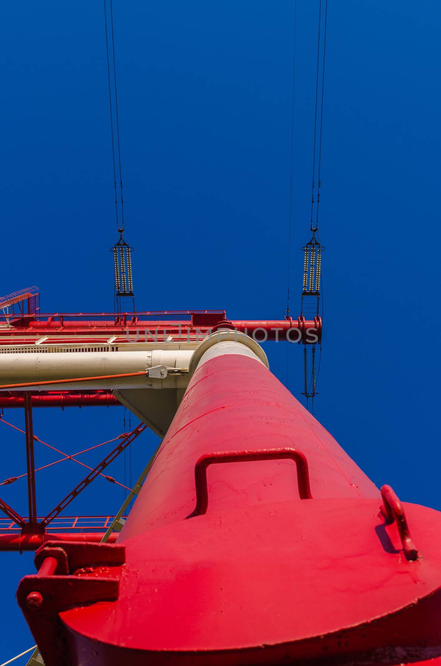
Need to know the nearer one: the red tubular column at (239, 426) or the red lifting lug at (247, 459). red lifting lug
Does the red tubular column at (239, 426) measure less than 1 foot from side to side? no
